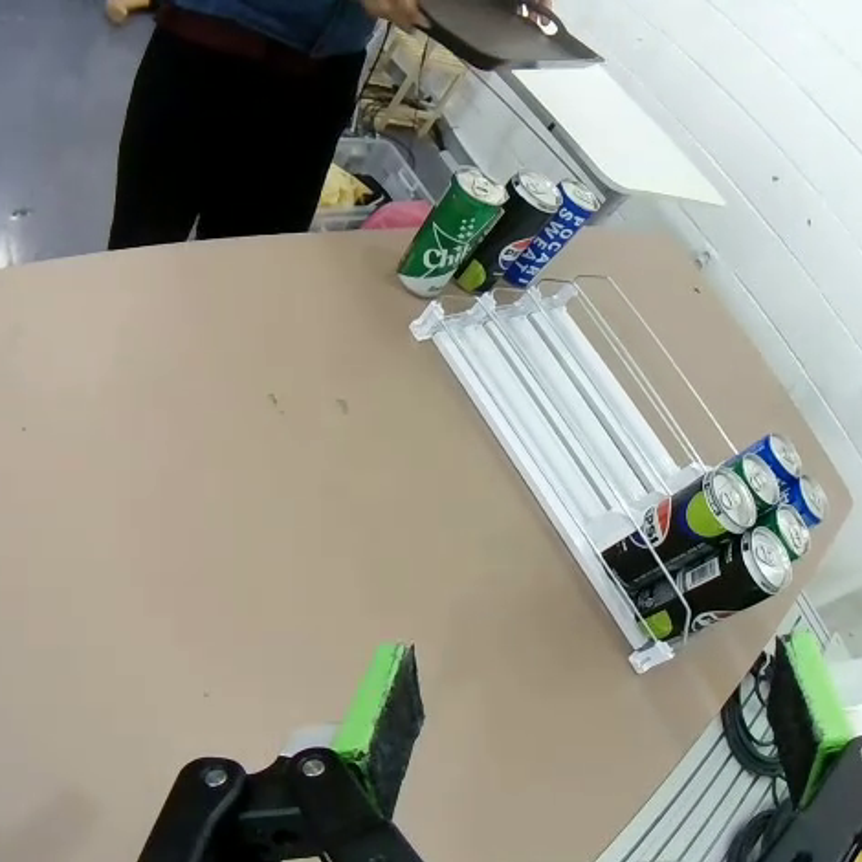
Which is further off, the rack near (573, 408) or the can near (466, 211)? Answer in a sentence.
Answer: Seen from the camera, of the rack near (573, 408) and the can near (466, 211) the further one is the rack.
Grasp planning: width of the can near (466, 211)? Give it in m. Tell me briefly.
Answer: The width of the can near (466, 211) is 0.049 metres.
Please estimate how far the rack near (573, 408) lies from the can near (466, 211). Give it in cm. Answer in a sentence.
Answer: A straight line from the rack near (573, 408) to the can near (466, 211) would be 22.8 centimetres long.
